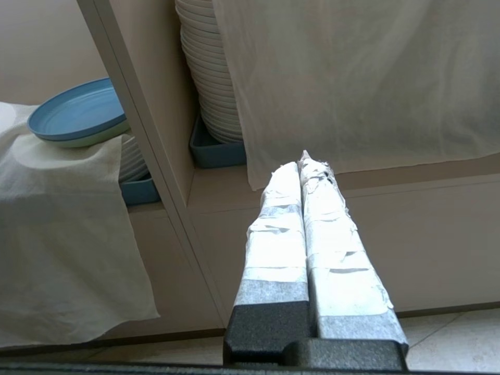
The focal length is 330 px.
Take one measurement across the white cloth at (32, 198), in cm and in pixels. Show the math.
Physical size ≈ 42.9 cm
Edge pixels: (23, 106), (48, 343)
Size in pixels = √((48 - 23)² + (343 - 106)²) = 238 px
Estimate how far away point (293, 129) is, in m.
0.488
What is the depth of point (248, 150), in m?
0.507
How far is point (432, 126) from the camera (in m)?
0.481
